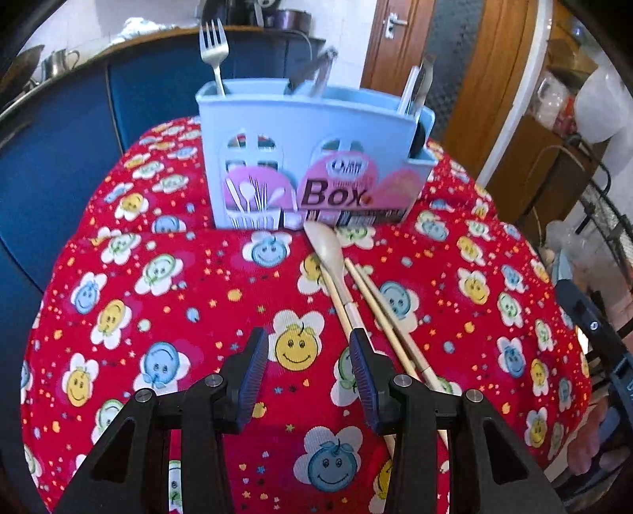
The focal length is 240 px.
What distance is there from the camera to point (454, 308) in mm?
166

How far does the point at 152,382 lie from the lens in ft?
0.369

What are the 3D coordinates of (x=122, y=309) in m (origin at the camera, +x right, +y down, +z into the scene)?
(-0.134, 0.028, 0.134)

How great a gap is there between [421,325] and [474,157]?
59.20 inches

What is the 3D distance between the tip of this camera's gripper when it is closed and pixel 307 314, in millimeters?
23

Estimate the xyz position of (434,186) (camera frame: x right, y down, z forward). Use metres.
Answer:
(0.166, -0.114, 0.284)

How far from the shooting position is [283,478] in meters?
0.091

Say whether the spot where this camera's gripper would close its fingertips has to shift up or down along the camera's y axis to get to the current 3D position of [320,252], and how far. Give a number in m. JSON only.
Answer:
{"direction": "up", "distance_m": 0.048}

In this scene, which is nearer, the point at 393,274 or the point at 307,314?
the point at 307,314

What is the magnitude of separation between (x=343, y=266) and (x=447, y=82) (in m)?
1.427

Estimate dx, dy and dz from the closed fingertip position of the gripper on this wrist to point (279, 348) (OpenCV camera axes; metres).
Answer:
(-0.018, 0.011, 0.008)

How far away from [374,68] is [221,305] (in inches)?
57.28

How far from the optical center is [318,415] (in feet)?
0.380

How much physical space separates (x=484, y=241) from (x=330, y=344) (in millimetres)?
214

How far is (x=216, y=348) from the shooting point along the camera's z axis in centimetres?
13.3

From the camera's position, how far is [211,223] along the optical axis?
0.698ft

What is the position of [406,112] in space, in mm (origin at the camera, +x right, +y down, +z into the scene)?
(86, -143, 174)

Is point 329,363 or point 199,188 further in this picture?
point 199,188

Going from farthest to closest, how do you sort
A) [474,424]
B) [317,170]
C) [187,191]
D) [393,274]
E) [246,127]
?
[187,191], [393,274], [317,170], [246,127], [474,424]

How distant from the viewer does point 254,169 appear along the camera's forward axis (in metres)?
0.148

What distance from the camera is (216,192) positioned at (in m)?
0.166

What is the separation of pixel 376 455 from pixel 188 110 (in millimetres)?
836

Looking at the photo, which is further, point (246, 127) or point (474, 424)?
point (246, 127)

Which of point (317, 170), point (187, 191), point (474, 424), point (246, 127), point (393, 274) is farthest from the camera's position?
point (187, 191)

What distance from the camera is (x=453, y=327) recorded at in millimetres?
156

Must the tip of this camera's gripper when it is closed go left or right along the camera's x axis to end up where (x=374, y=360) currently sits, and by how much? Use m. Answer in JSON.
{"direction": "right", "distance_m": 0.025}

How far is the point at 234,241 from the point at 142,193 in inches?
5.55
